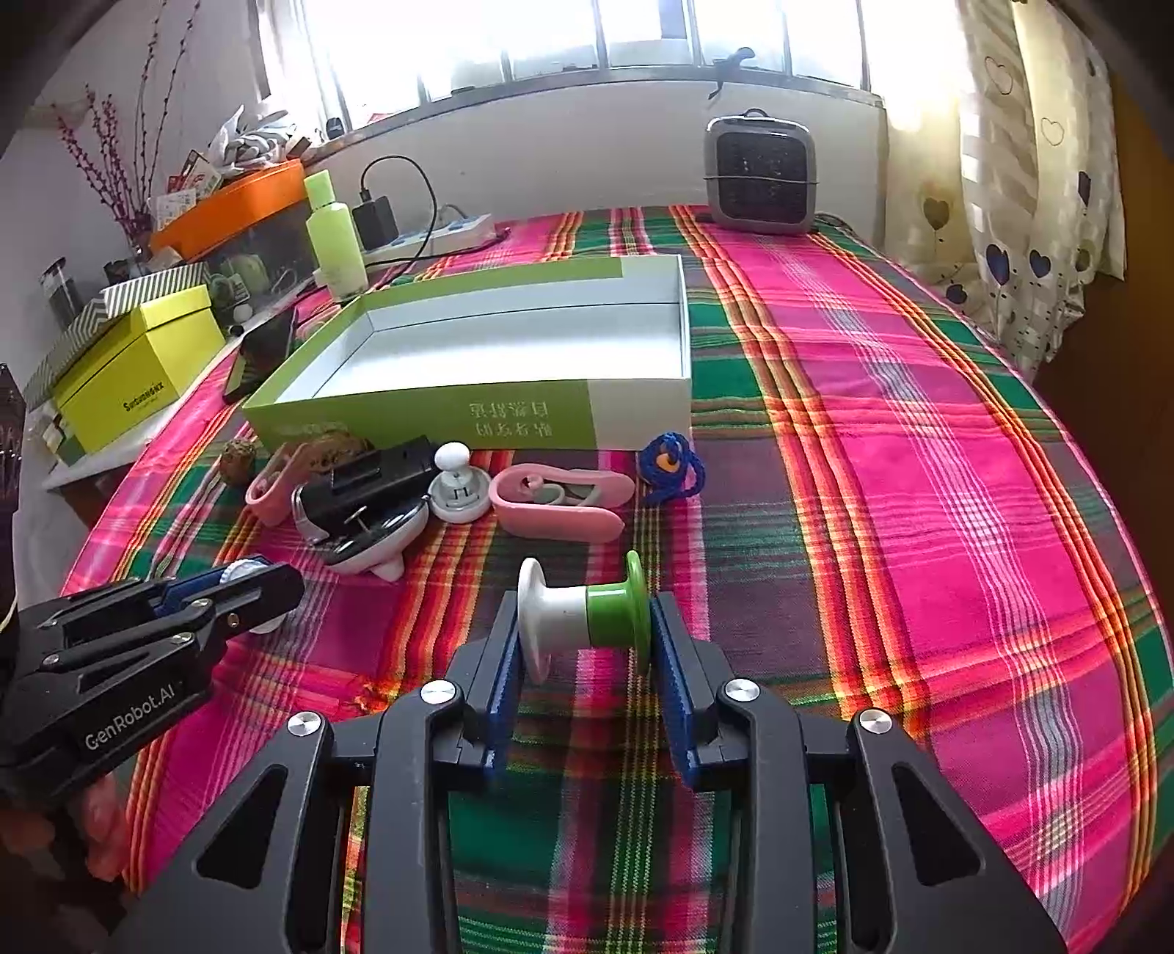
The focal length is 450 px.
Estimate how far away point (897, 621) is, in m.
0.116
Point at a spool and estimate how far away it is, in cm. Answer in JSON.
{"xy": [605, 614], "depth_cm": 10.4}
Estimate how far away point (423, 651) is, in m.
0.134
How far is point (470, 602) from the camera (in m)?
0.147
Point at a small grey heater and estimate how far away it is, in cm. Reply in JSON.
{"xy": [760, 160], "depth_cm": 33.8}
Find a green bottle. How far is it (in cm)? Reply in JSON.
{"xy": [332, 227], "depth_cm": 36.2}
